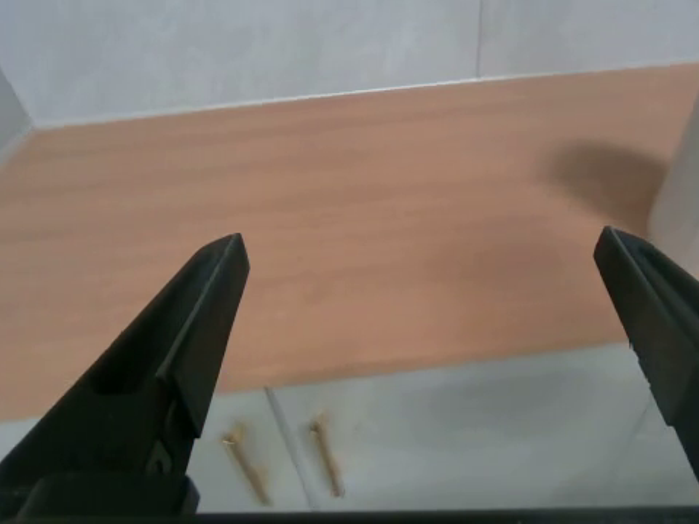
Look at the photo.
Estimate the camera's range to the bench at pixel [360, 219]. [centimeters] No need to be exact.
The bench at pixel [360, 219] sits 54 cm from the camera.
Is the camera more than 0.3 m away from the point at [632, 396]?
Yes.
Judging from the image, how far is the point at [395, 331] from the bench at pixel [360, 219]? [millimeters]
The actual distance between the point at [395, 331] and the bench at pixel [360, 219] is close to 177 mm.
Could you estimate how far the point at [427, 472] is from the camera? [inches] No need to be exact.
From the lens, the point at [427, 472] is about 22 in away.
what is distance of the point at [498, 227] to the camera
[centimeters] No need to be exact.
The range from the camera to the point at [498, 227] is 51 cm.
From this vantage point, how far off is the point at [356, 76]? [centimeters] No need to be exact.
Seen from the camera, the point at [356, 76] lies at a depth of 83 cm.
